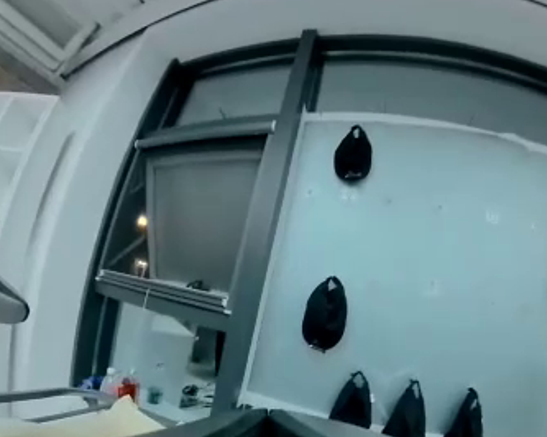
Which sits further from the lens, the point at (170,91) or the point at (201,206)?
The point at (170,91).
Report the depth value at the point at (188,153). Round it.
1.29 m.
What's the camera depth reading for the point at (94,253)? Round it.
1.11 m.
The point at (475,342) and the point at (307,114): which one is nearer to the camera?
The point at (475,342).
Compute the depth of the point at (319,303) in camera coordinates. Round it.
0.77 m.
